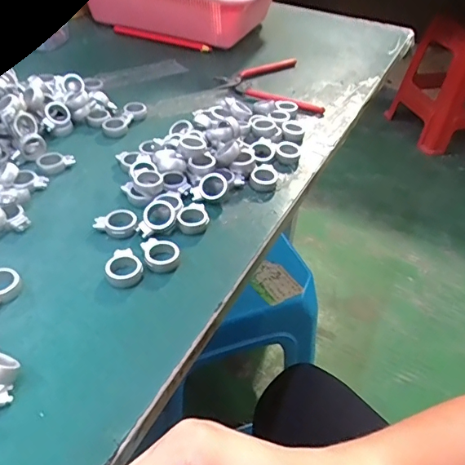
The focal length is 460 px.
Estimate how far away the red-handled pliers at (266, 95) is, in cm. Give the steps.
Opposite edges: (215, 78), (325, 108)
Real size parallel to the image plane ≈ 14.4 cm
Size in pixels = √((325 - 215)² + (108 - 78)²) = 114 px
Depth = focal length × real size / size in pixels = 460 × 14.4 / 114 = 58.1 cm
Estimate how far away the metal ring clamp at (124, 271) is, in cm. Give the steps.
Opposite edges: (124, 249), (124, 288)
Real size parallel to the image plane ≈ 2.9 cm
Size in pixels = 288 - 249 = 39 px
Depth = focal length × real size / size in pixels = 460 × 2.9 / 39 = 34.2 cm
